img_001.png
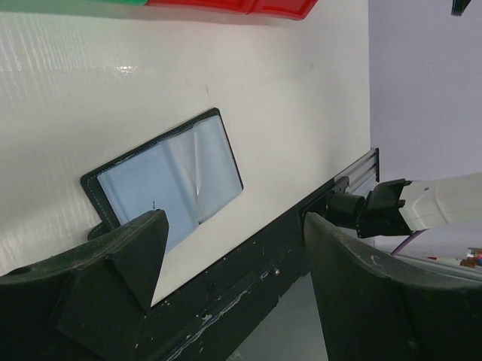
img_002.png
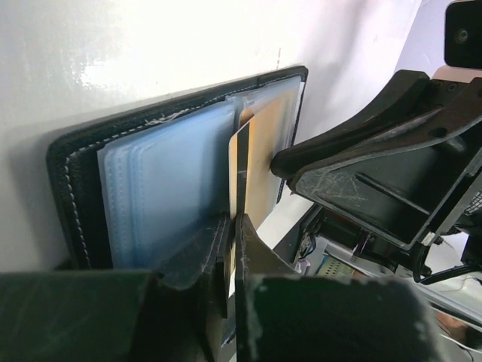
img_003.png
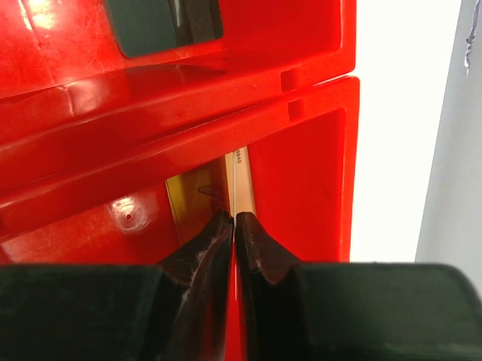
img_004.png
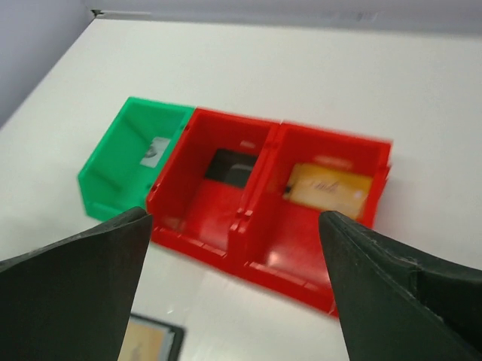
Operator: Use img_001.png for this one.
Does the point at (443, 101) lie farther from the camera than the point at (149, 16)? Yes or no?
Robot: Yes
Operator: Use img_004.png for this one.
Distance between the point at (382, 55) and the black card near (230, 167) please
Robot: 29.0 cm
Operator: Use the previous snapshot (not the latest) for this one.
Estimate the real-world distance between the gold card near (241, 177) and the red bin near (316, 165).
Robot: 5.9 cm
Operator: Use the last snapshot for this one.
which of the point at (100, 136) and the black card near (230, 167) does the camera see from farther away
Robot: The point at (100, 136)
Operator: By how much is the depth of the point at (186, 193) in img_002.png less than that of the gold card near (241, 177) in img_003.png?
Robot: 7.4 cm
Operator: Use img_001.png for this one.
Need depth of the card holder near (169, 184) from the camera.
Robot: 27.4 cm
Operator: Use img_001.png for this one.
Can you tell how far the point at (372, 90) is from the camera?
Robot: 71.3 cm
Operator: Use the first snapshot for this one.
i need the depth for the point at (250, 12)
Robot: 30.4 cm
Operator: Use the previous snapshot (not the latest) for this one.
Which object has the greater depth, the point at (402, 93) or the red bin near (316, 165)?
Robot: The point at (402, 93)
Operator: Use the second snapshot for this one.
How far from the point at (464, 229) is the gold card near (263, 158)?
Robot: 16.4 cm
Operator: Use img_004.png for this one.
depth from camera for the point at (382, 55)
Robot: 44.9 cm
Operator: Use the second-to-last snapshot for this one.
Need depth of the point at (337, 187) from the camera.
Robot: 13.1 cm
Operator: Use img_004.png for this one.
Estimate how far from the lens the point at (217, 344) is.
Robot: 32.3 cm
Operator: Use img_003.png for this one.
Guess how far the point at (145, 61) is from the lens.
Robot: 13.7 cm
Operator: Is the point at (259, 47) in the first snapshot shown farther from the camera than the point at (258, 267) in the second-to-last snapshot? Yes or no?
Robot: Yes
